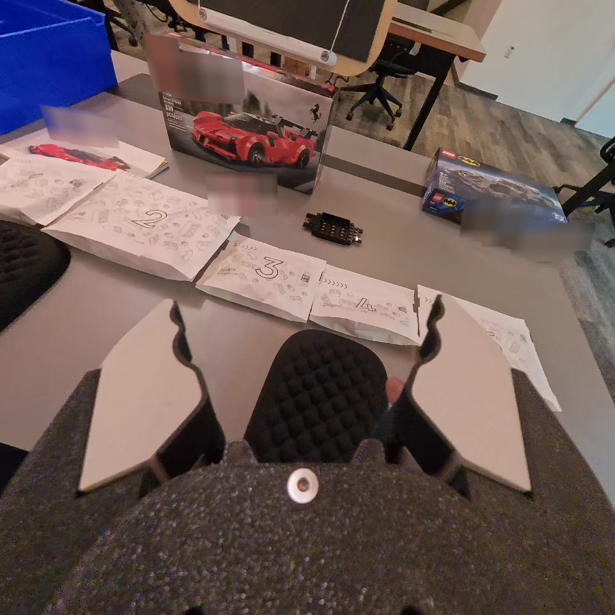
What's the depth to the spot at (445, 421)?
6.5 centimeters

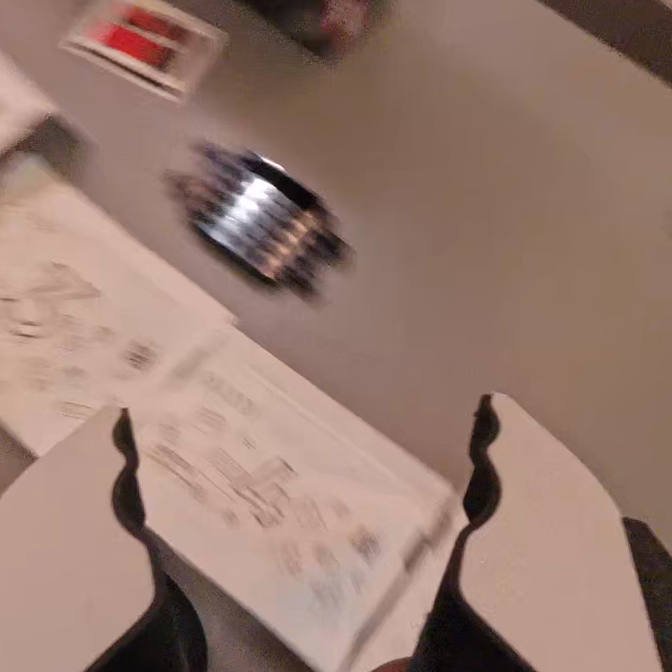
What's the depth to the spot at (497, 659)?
5.9 centimeters

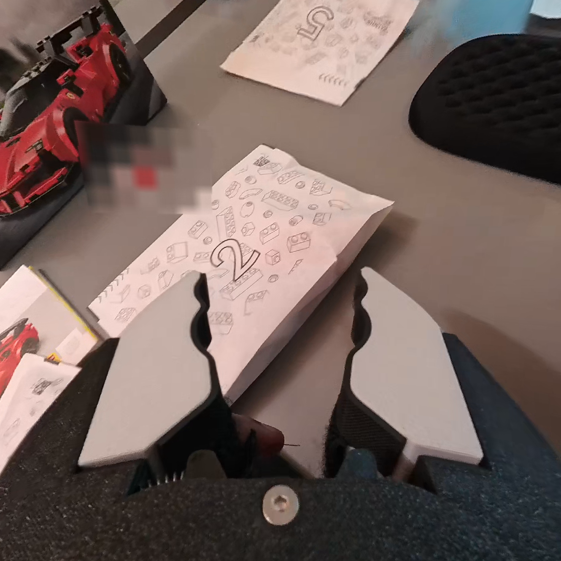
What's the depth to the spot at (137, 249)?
28.0 centimeters

